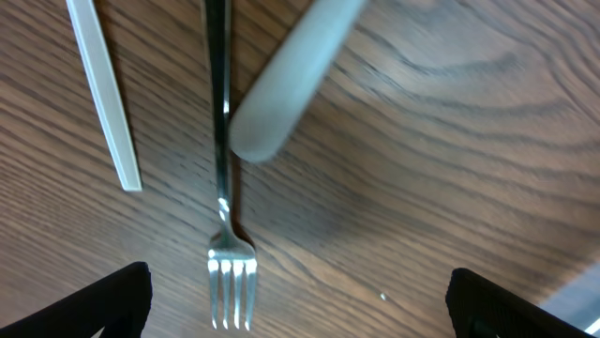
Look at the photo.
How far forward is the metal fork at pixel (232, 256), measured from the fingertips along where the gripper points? 5 centimeters
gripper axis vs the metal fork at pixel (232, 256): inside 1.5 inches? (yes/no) no
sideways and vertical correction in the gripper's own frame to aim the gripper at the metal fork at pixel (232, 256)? 3 centimeters left / 4 centimeters down
